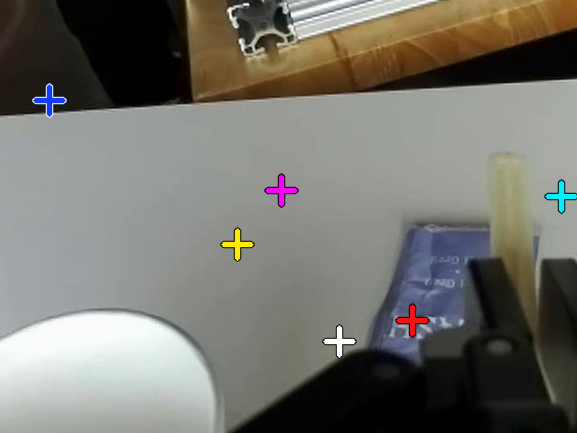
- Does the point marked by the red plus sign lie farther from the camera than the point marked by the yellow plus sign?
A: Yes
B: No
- B
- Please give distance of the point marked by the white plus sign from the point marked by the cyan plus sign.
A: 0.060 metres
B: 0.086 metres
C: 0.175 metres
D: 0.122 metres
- D
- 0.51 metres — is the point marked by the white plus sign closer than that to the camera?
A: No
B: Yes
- B
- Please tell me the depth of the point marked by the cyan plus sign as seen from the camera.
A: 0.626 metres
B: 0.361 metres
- B
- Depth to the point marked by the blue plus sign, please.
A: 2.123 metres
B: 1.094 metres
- A
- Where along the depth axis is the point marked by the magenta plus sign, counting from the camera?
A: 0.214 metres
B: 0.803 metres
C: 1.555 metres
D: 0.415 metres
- D
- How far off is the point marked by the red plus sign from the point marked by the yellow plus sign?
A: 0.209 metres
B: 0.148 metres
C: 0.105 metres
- C
